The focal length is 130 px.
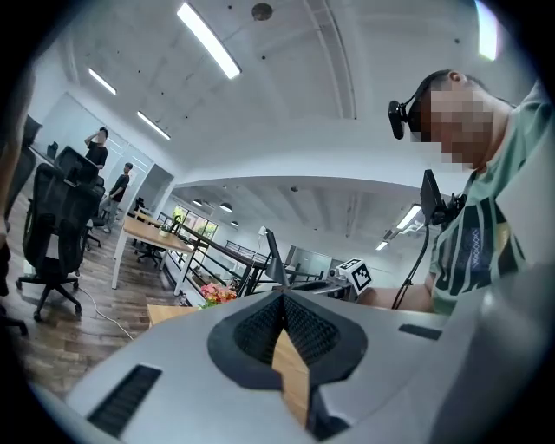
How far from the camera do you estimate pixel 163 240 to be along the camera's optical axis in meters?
1.38

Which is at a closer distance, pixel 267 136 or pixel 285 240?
pixel 267 136

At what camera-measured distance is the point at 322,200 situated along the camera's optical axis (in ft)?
14.12

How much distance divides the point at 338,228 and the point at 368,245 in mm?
1804

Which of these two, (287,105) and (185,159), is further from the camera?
(185,159)

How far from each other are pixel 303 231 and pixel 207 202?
5.49 metres

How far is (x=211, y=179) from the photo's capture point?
2632 mm

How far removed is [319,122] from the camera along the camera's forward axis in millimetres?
1871

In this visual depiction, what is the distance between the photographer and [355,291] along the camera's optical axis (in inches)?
10.60

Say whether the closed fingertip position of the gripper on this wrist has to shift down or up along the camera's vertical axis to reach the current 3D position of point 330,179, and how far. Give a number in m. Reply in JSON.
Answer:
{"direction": "up", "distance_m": 0.562}

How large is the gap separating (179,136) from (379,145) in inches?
218.57

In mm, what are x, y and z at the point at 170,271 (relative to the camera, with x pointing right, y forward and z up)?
(-2118, 2014, -931)

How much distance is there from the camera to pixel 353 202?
138.49 inches

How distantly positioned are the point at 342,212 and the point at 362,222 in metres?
0.92

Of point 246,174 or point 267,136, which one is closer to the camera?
point 246,174

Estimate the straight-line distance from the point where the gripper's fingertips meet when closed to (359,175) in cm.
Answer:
149.7

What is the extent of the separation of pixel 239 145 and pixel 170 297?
128.42 inches

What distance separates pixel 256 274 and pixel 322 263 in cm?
595.6

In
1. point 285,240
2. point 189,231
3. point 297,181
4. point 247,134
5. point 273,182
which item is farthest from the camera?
point 285,240

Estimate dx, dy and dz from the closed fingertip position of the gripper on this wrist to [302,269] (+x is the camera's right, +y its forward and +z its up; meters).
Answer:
(1.196, 6.758, -2.428)

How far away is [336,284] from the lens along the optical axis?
303mm

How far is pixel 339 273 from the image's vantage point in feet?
1.10

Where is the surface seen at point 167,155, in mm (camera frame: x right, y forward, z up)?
(-3856, 3384, 2348)

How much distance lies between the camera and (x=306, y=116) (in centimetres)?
200.6

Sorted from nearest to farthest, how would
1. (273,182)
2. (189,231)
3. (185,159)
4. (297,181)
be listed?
(297,181) < (273,182) < (189,231) < (185,159)

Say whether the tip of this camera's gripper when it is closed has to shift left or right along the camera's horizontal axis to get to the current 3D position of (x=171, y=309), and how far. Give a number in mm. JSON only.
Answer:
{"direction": "left", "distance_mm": 479}

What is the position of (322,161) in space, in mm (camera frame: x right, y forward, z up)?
(524, 1505, 776)
